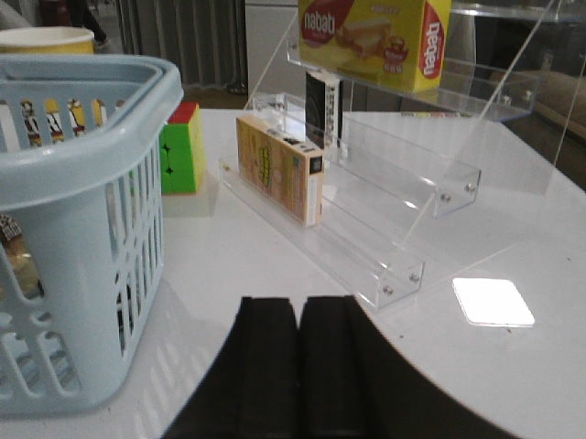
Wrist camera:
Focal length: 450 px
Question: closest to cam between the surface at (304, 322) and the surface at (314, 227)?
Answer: surface at (304, 322)

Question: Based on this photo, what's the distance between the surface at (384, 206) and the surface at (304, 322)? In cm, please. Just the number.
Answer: 46.2

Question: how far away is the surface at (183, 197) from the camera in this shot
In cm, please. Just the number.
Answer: 56.6

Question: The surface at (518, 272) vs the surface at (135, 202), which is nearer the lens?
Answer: surface at (135, 202)

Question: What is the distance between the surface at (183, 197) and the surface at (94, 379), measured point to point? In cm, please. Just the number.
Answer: 31.2

